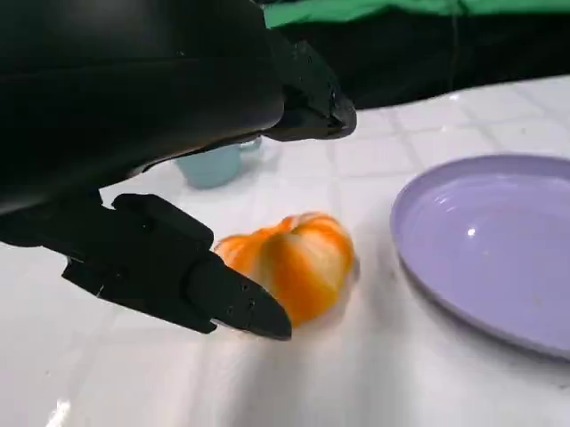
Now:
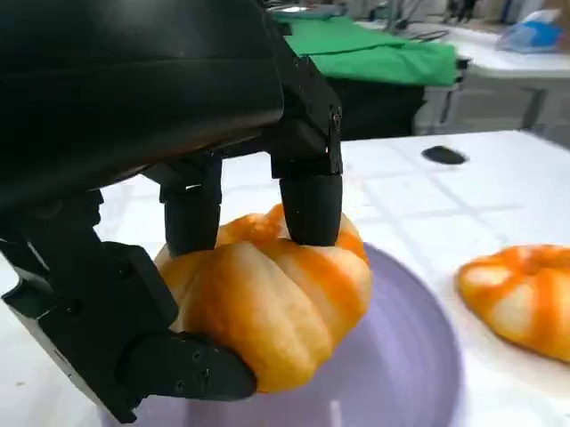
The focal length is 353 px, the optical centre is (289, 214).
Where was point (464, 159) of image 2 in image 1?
out of view
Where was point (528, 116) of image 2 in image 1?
out of view
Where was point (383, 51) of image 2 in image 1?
out of view
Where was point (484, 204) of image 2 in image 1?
out of view
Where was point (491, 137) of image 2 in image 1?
out of view
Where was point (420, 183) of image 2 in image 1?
out of view
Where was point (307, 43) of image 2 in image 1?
out of view
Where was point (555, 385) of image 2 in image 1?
out of view
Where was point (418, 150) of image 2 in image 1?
out of view
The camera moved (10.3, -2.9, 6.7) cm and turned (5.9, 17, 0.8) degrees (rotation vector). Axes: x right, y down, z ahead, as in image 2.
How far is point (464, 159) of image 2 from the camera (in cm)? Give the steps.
In image 1: out of view, so can't triangulate
Depth: about 47.8 cm
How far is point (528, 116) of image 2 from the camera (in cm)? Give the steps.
In image 1: out of view, so can't triangulate
Depth: about 86.3 cm
